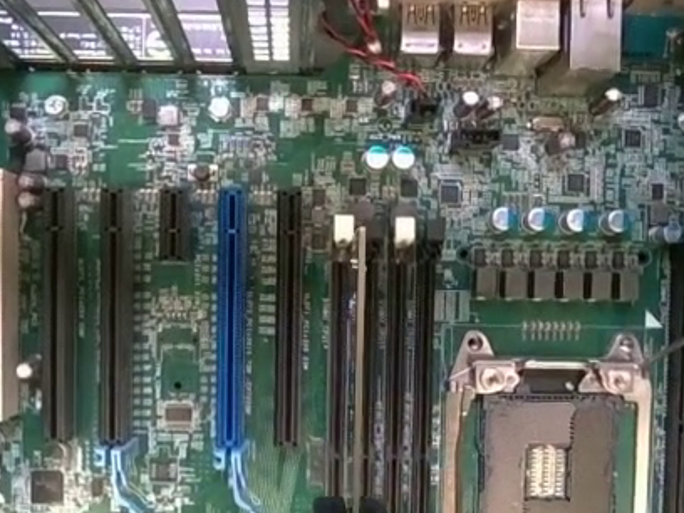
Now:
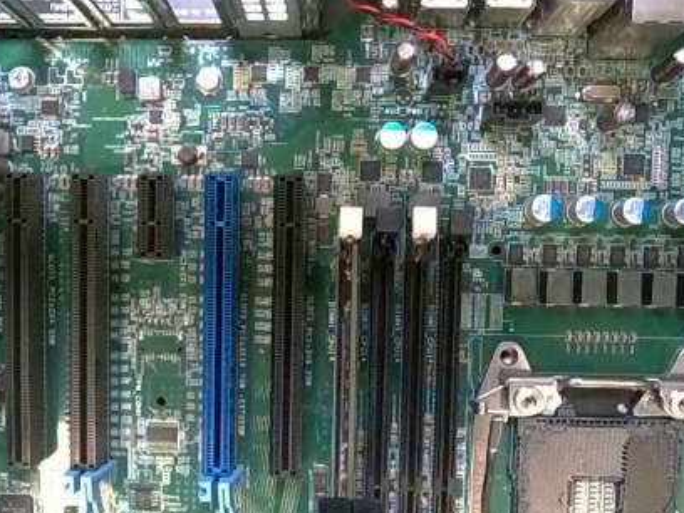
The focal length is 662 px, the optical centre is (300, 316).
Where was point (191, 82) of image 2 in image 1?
[205, 111]
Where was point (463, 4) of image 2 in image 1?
[434, 49]
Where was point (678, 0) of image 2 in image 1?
[605, 52]
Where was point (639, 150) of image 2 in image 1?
[580, 170]
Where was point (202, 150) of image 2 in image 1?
[213, 168]
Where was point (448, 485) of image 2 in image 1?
[425, 453]
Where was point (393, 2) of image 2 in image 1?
[376, 47]
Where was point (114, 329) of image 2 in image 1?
[137, 323]
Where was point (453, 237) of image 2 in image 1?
[428, 242]
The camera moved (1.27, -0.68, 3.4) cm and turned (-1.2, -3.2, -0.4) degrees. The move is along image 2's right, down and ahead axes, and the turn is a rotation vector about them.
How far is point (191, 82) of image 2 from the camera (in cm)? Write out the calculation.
In image 1: (205, 111)
Lens distortion: small
With the camera's turn undone = (205, 111) rotated by (1.2, 3.2, 0.4) degrees = (243, 97)
Parallax in x = 243 - 191 = 52 px
Pixels from centre = 243 - 300 = -57 px
Depth = (focal length · move right - pixels from centre · move ahead) / parallax = (662 · 1.27 - (-57) · 3.4) / 52 = (840.74 - (-193.8)) / 52 = 1034.54 / 52 = 19.9 cm
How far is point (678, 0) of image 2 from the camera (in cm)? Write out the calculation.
In image 1: (605, 52)
Lens distortion: small
With the camera's turn undone = (605, 52) rotated by (1.2, 3.2, 0.4) degrees = (656, 30)
Parallax in y = 30 - 0 = 30 px
Pixels from centre = 30 - 316 = -286 px
Depth = (focal length · move down - pixels from centre · move ahead) / parallax = (662 · (-0.68) - (-286) · 3.4) / 30 = (-450.16 - (-972.4)) / 30 = 522.24 / 30 = 17.4 cm
